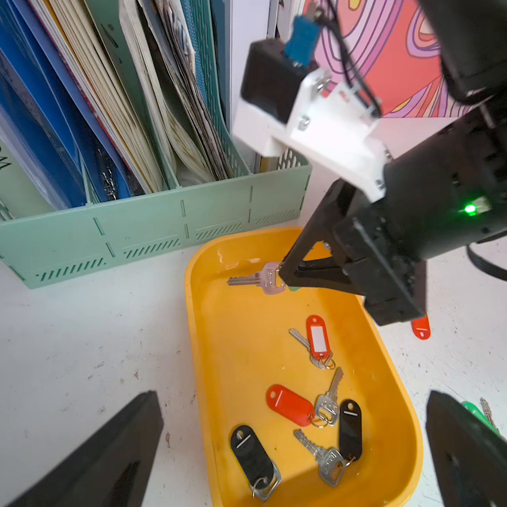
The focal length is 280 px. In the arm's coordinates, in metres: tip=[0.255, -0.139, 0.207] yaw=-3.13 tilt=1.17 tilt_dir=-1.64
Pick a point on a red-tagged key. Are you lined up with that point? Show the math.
Red-tagged key: at (285, 402)
Where the gripper would land if lowered straight down: (249, 466)
Gap right in the image ≈ 0.031 m
Gap up in the image ≈ 0.049 m
Image right, in the arm's axes = (cos(yaw), sin(yaw)) = (cos(-3.13), sin(-3.13)) = (-1.000, -0.012)
Image up, in the arm's axes = (-sin(yaw), cos(yaw)) = (0.012, -1.000)
Move = gap right · image right + gap up · image up = 0.031 · (-1.000, -0.012) + 0.049 · (0.012, -1.000) = (-0.030, -0.049) m
New position = tip + move = (0.255, -0.139) + (-0.030, -0.049) = (0.225, -0.188) m
Length of the move = √((-0.030)² + (-0.049)²) = 0.057 m
Lined up (within 0.02 m)? 0.057 ≥ 0.02, so no
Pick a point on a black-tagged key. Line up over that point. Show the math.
Black-tagged key: at (350, 409)
Where the gripper would land if lowered straight down: (249, 466)
Gap right in the image ≈ 0.097 m
Gap up in the image ≈ 0.046 m
Image right, in the arm's axes = (cos(yaw), sin(yaw)) = (cos(-3.13), sin(-3.13)) = (-1.000, -0.012)
Image up, in the arm's axes = (-sin(yaw), cos(yaw)) = (0.012, -1.000)
Move = gap right · image right + gap up · image up = 0.097 · (-1.000, -0.012) + 0.046 · (0.012, -1.000) = (-0.096, -0.047) m
New position = tip + move = (0.255, -0.139) + (-0.096, -0.047) = (0.159, -0.186) m
Length of the move = √((-0.096)² + (-0.047)²) = 0.107 m
Lined up before the move (within 0.02 m)? 0.107 ≥ 0.02, so no
